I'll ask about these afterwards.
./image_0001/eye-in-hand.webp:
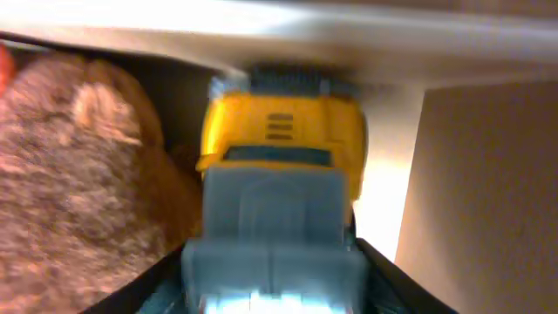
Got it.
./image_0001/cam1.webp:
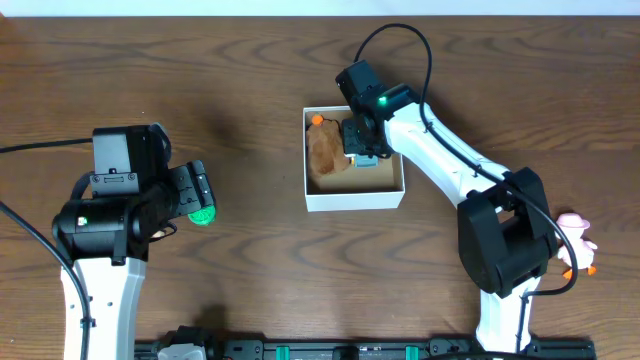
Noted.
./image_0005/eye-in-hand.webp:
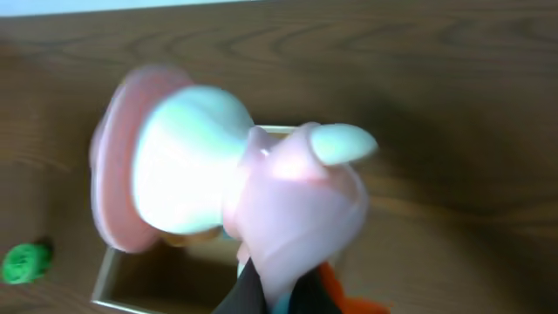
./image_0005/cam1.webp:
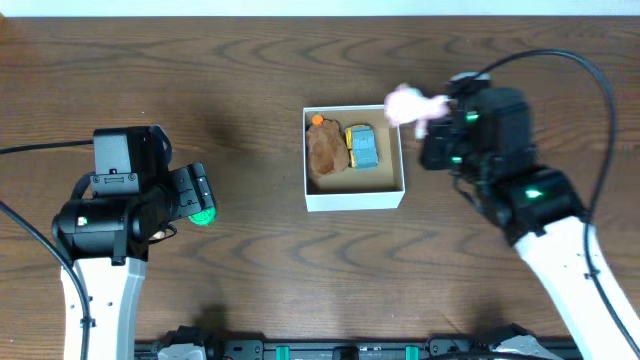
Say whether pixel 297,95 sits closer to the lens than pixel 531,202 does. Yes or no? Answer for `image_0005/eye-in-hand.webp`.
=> no
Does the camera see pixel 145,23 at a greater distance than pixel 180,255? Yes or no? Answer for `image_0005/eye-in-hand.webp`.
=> yes
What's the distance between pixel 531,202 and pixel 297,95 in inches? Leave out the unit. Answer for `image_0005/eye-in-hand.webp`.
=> 11.7
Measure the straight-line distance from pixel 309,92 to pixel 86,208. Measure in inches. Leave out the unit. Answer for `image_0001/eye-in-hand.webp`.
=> 2.7
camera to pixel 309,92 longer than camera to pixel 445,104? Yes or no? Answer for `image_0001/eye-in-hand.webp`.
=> no
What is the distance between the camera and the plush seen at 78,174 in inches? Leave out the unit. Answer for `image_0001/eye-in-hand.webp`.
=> 2.9
